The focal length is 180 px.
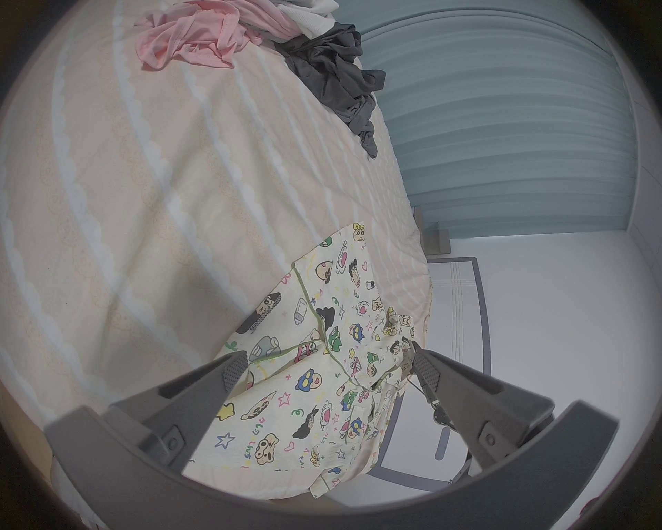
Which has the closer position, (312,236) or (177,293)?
(177,293)

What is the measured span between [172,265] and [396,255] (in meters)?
0.659

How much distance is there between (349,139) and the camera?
41.4 cm

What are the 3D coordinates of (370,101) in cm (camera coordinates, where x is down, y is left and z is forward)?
(-47.5, -11.9, 39.9)

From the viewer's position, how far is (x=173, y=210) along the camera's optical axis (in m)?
0.122

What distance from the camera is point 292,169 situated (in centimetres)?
24.7

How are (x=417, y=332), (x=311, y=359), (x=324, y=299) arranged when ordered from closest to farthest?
(x=311, y=359), (x=324, y=299), (x=417, y=332)

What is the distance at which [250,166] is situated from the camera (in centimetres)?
18.7

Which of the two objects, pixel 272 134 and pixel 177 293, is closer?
pixel 177 293

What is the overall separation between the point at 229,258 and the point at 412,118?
1.415 m

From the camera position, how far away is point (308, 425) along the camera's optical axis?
23.1cm

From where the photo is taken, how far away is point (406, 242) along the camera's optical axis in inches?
32.75

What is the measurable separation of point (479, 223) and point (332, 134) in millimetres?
1622

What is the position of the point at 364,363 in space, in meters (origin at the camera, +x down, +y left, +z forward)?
(0.237, -0.085, 0.390)

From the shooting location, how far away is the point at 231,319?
0.166 meters

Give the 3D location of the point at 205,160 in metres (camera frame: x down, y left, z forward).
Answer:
(-0.106, 0.126, 0.142)

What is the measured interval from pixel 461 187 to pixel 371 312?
1.375 m

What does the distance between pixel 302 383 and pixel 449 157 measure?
1517 millimetres

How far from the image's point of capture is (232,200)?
171 millimetres

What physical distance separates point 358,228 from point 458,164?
1.246 meters

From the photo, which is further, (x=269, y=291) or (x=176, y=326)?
(x=269, y=291)

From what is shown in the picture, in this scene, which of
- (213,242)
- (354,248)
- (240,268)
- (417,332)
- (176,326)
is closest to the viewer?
(176,326)

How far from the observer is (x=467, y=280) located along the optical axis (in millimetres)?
1066
